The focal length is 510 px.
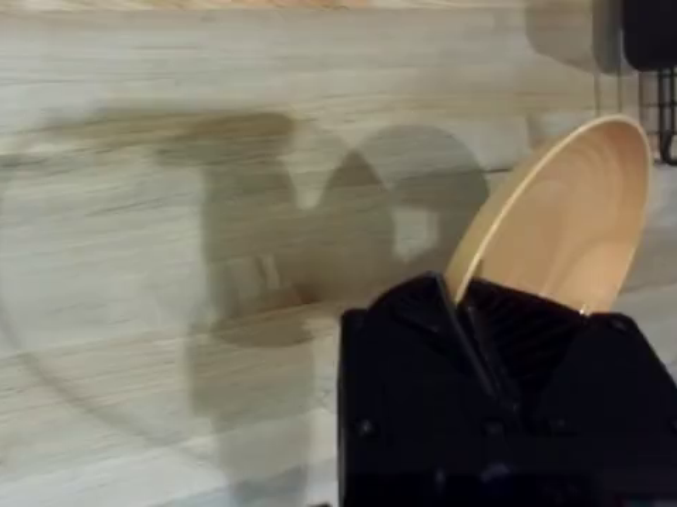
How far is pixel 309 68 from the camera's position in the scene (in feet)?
1.312

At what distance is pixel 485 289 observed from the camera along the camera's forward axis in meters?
0.178

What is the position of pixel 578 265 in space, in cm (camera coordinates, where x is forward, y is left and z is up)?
(24.1, -11.1, -0.6)

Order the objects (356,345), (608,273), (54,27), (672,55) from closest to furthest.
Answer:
(356,345)
(608,273)
(54,27)
(672,55)

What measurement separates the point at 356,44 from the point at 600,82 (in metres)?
0.241

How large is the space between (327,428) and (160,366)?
0.150 metres

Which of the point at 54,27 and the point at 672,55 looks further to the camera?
the point at 672,55

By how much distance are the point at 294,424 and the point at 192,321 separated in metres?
0.123

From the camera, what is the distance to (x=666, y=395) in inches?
5.12

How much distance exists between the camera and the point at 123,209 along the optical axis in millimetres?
368

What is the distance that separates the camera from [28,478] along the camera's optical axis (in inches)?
14.46

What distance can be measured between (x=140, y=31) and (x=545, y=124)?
347 mm

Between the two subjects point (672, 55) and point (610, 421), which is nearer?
point (610, 421)

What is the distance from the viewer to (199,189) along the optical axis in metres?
0.384

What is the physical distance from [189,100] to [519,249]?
0.883ft

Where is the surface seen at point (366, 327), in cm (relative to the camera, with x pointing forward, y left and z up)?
(16.1, -0.9, -2.3)

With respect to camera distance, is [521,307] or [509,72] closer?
[521,307]

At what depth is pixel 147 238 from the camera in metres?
0.376

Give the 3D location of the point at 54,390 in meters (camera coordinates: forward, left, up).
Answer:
(0.367, 0.206, -0.099)

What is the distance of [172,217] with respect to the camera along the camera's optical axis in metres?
0.379

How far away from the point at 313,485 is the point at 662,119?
478 mm

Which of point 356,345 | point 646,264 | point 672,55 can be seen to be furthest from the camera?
point 646,264

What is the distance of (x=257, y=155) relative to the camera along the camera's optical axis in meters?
0.394
